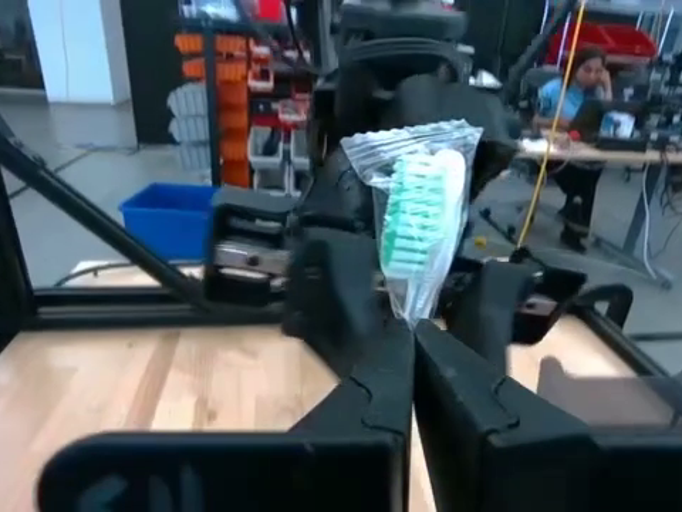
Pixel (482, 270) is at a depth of 0.20 metres.
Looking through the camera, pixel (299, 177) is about 2.14 metres away.
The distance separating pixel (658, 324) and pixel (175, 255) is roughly 2.38 metres.
